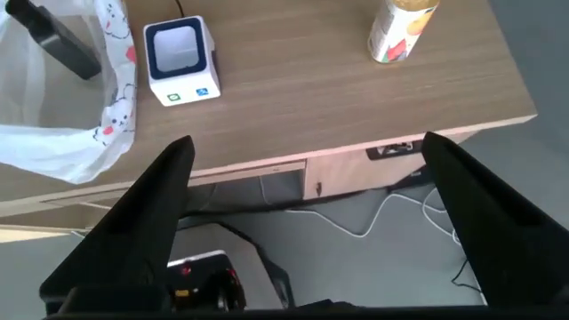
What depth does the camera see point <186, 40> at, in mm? 434 mm
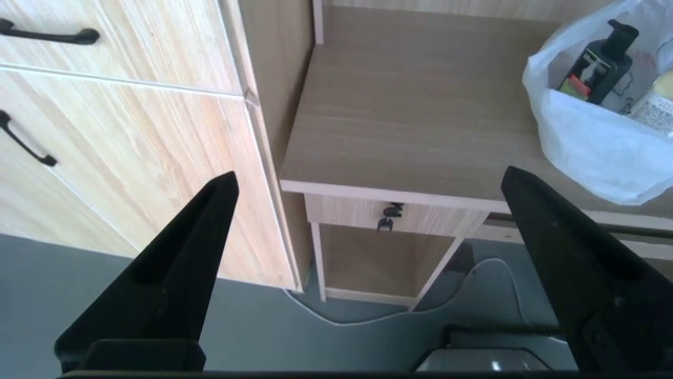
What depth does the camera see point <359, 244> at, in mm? 1092 mm
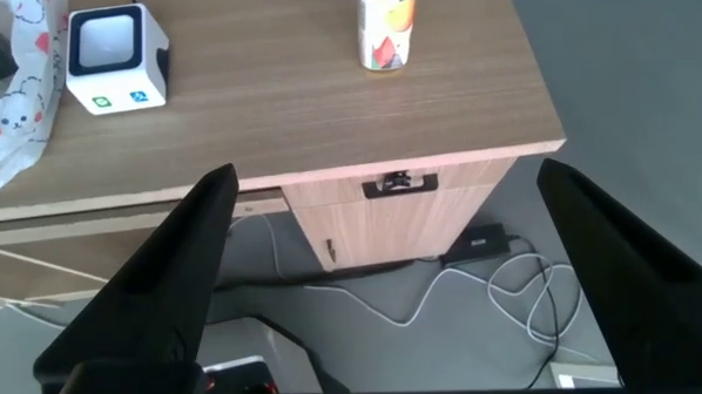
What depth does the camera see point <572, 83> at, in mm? 1390 mm
